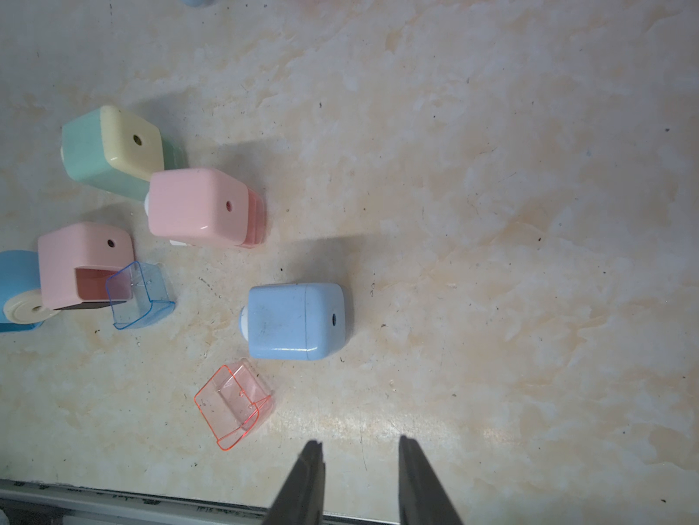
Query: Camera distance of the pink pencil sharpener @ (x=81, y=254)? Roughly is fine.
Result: About 30 centimeters.
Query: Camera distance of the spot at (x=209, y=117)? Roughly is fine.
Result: About 34 centimeters.
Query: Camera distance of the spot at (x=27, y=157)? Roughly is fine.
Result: About 41 centimeters.
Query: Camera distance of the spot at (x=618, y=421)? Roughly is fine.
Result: About 22 centimeters.
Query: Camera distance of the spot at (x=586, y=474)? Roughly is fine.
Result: About 22 centimeters.
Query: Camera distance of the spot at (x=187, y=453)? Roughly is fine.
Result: About 32 centimeters.
